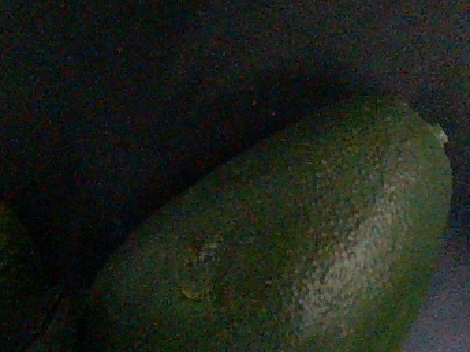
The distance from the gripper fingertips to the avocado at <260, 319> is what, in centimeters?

1.6cm

